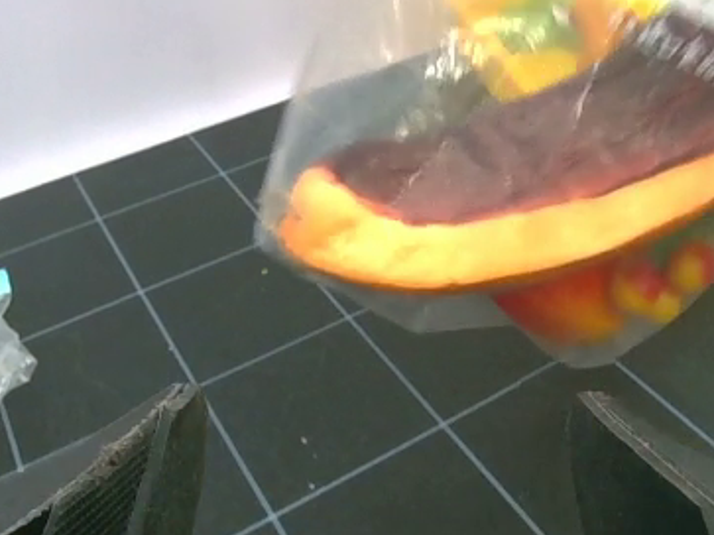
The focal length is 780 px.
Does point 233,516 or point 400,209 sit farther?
point 233,516

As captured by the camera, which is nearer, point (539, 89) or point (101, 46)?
point (539, 89)

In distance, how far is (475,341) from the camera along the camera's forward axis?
465 millimetres

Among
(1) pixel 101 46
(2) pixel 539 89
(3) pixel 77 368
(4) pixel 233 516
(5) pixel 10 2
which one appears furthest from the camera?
(1) pixel 101 46

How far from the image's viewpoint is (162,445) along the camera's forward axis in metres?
0.123

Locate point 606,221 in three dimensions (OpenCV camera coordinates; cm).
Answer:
(9.1, -1.7, 27.8)

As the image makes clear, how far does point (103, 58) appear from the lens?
65.5 centimetres

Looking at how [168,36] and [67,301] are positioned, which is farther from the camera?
[168,36]

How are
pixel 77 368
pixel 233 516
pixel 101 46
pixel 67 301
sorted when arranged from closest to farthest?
pixel 233 516 → pixel 77 368 → pixel 67 301 → pixel 101 46

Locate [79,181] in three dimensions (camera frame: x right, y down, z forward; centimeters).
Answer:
(-22.9, -7.0, 66.1)

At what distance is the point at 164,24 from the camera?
666mm

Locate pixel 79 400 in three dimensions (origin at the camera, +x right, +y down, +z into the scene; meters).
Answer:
(-0.164, 0.079, 0.464)

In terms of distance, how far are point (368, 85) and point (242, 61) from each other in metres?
0.435

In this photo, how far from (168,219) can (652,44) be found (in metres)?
0.413

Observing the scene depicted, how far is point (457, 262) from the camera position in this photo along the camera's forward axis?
0.931 ft

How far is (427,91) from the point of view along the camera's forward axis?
0.302 metres

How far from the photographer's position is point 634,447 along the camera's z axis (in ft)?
0.350

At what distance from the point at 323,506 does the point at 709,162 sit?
0.793 feet

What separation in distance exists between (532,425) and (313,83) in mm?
215

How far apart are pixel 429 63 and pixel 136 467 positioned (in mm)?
226

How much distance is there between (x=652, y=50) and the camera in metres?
0.277

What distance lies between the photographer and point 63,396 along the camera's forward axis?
0.467 m

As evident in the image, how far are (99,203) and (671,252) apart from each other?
0.473 m
